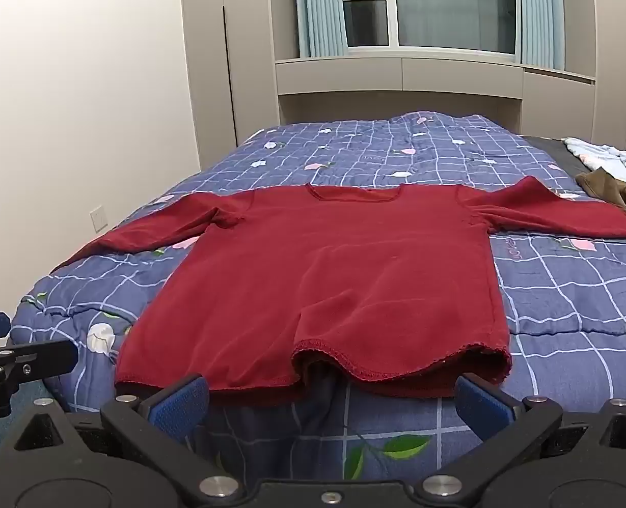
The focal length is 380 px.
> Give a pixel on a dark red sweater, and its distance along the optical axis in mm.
(327, 280), 412 millimetres
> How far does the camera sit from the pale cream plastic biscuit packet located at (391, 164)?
This photo doesn't show any pale cream plastic biscuit packet.
